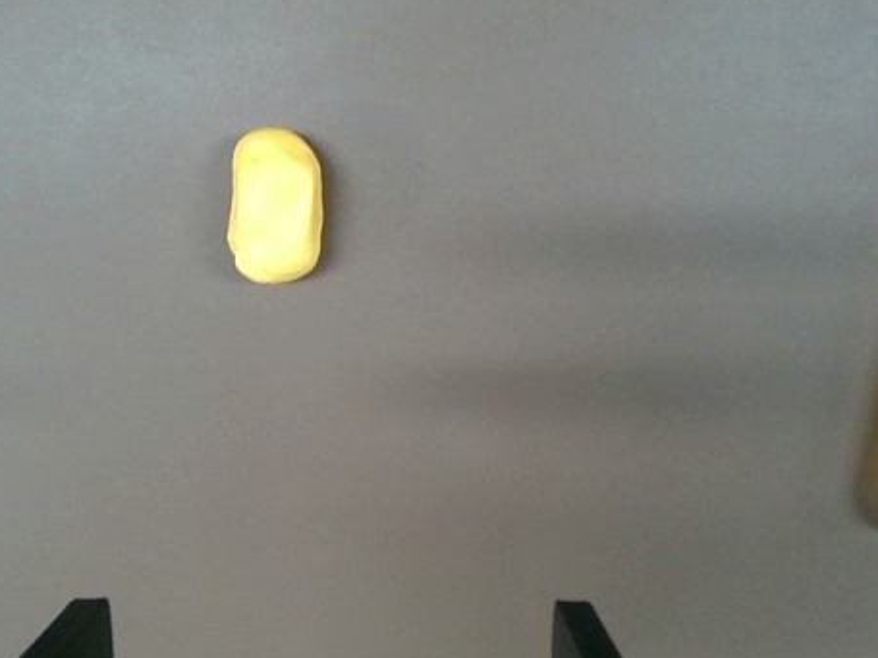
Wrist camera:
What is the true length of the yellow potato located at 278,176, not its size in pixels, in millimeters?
91mm
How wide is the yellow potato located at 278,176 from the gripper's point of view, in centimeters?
5.2cm
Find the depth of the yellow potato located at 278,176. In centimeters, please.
43.0cm
